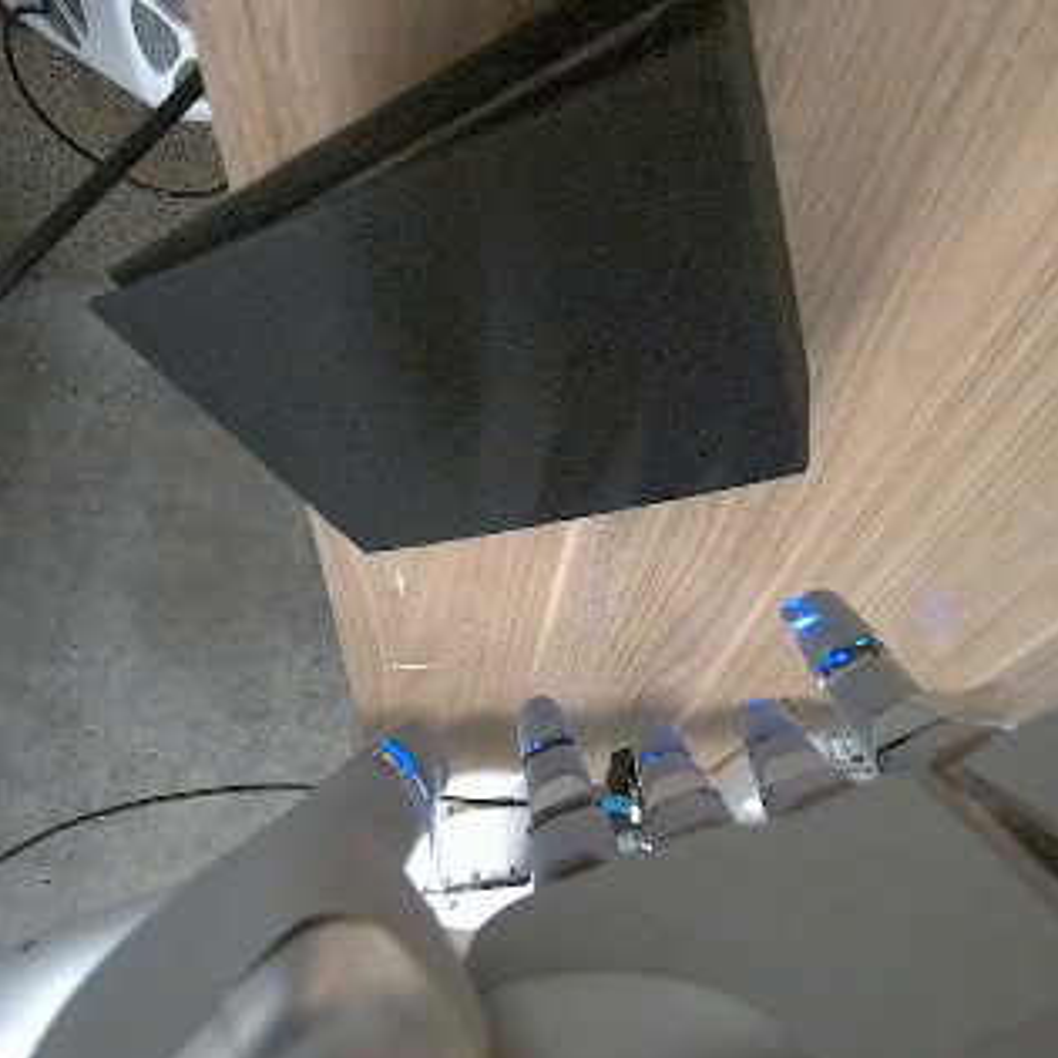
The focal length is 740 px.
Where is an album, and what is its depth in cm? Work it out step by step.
Location: (481, 320)
Edge pixels: (129, 344), (779, 220)
Span in pixels = sqrt((779 - 129)^2 + (344 - 220)^2) = 662 px
True span: about 17.3 cm
Distance = focal length * true span / span in pixels = 740 * 17.3 / 662 = 19.3 cm
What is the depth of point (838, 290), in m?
0.221
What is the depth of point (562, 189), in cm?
16.2
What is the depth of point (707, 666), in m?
0.443
